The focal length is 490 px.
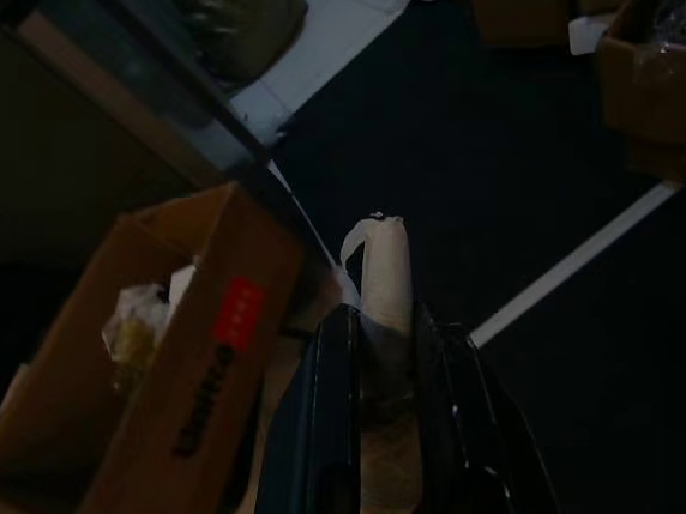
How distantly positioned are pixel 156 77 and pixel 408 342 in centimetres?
115.7

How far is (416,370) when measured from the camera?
0.093 meters

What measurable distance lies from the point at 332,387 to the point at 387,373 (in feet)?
0.074

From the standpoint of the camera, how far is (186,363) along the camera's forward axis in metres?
0.548

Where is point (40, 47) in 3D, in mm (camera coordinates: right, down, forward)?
(-444, -308, 717)

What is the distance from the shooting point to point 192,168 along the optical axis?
2.961 feet

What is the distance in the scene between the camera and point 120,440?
47.8 centimetres

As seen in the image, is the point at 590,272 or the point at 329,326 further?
the point at 590,272

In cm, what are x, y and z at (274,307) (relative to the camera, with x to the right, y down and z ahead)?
(-9.3, 7.0, 67.1)

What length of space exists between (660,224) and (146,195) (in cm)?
91.6

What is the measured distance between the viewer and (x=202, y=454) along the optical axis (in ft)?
1.825

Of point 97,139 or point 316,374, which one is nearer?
point 316,374

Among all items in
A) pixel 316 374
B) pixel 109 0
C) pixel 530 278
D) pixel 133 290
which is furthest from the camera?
pixel 109 0

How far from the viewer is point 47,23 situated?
71.1cm

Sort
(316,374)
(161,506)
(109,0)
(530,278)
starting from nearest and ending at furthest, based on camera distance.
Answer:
(316,374), (161,506), (530,278), (109,0)

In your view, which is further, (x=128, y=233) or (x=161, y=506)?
(x=128, y=233)

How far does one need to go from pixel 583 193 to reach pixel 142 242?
2.665 feet

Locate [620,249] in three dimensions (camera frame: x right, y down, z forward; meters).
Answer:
(0.483, -0.012, 0.835)

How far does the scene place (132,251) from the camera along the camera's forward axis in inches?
32.03

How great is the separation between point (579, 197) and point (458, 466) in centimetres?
97.4

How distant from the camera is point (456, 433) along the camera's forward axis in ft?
0.219

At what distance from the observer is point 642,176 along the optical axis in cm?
88.0
